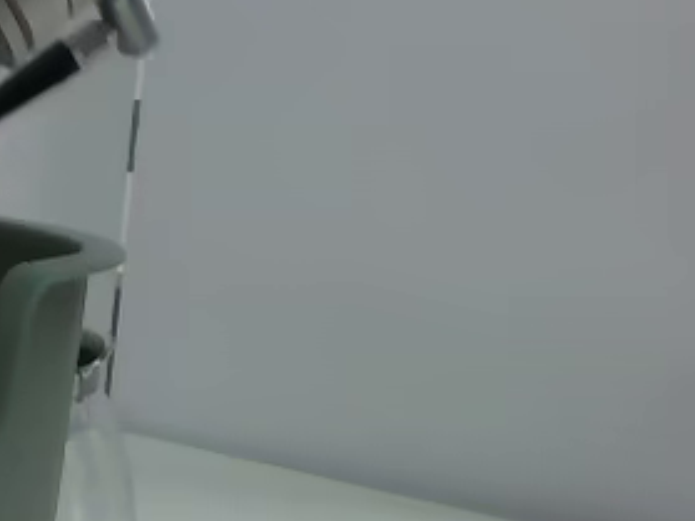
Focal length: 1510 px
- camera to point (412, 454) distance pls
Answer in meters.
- about 0.906m
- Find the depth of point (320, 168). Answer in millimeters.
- about 899mm
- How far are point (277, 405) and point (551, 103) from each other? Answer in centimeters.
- about 23.7cm
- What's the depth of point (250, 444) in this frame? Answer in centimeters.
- about 92.7cm
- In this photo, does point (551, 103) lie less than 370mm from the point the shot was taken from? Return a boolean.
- false
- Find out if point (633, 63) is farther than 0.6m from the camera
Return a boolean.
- true
